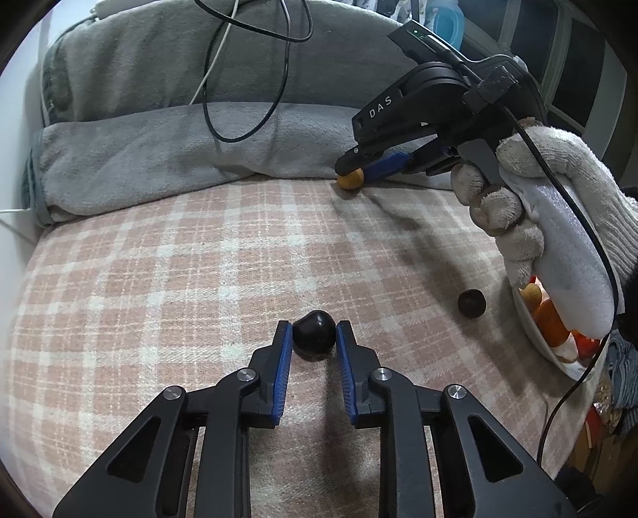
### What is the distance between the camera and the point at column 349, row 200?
22.9 cm.

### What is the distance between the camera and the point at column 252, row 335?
12.9 cm.

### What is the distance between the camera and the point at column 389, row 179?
26.8 cm.

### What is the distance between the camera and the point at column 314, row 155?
22.1 cm.

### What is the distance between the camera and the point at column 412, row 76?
10.0 cm.

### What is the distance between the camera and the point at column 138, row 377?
9.6 cm.

